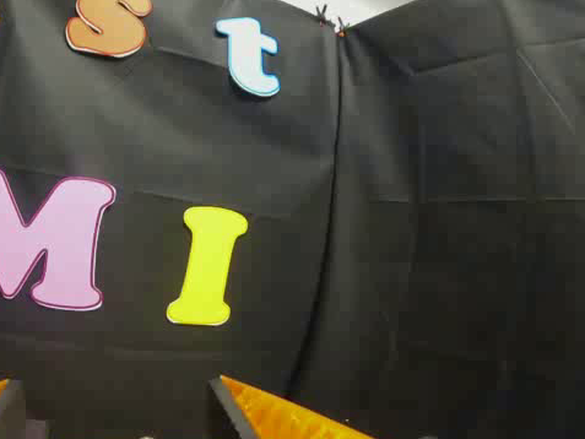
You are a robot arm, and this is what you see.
The camera depth at the surface at (123, 323) is 77.6 cm.
The surface at (157, 93) appears at a camera distance of 85.6 cm.
The surface at (330, 0) sits deeper in the scene than the surface at (75, 169), by 57.7 cm.
From the viewpoint of this photo, the surface at (359, 0) is 142.1 cm away.
Judging by eye, the surface at (411, 87) is 107.1 cm from the camera.
